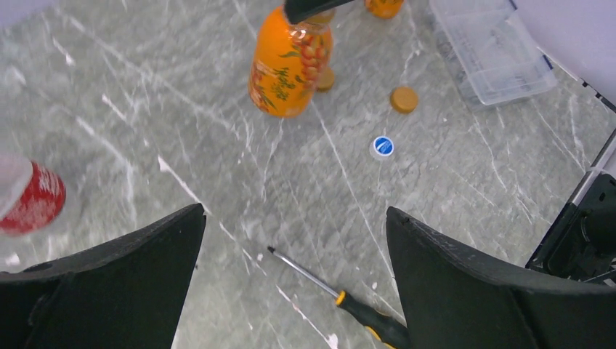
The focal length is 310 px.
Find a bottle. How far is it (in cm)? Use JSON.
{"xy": [293, 39], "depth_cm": 24.6}
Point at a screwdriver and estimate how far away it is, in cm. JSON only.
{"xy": [386, 329], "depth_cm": 34.1}
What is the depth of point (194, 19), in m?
0.46
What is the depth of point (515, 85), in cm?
45.8
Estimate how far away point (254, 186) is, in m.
0.39
